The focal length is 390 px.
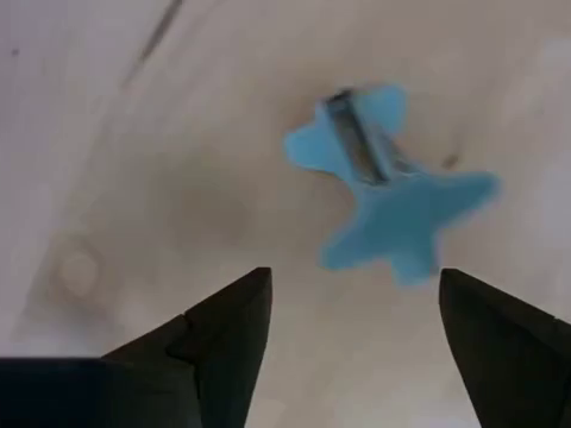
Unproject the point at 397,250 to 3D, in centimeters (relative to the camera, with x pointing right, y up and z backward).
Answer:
(2.5, -0.8, -8.3)

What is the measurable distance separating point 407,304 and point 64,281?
0.368 feet

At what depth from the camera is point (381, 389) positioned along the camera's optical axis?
141mm

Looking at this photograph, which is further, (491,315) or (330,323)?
(330,323)

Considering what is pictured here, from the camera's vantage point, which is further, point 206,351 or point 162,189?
point 162,189

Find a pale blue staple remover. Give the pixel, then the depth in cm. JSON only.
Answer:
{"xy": [389, 193], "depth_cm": 7.4}

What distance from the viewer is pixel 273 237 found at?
123 mm

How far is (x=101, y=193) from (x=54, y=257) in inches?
1.04

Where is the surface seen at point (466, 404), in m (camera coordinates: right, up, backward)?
(0.071, -0.075, -0.144)

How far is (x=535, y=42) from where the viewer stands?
0.351 feet

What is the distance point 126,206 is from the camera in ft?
0.393

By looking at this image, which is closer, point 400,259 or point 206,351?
point 206,351

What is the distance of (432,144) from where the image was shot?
0.115 m

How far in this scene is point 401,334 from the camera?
0.134m

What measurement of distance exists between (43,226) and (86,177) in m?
0.021

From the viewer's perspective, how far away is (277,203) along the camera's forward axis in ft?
0.394

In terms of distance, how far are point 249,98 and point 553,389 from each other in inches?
3.83

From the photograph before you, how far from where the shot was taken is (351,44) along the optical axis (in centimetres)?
10.7
